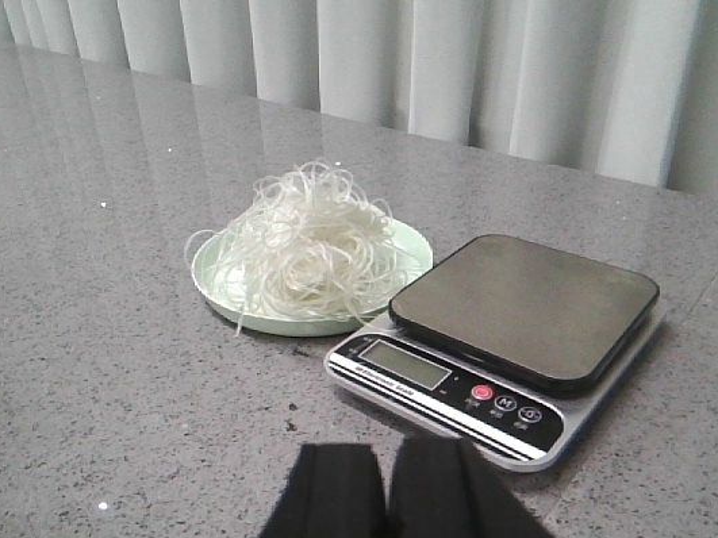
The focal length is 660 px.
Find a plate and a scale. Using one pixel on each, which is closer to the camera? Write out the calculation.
Plate: at (409, 239), depth ≈ 54.2 cm
Scale: at (499, 350), depth ≈ 38.7 cm
Comparison: 38.7 < 54.2
Answer: scale
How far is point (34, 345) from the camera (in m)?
0.451
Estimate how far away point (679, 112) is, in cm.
67.8
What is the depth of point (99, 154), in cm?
74.8
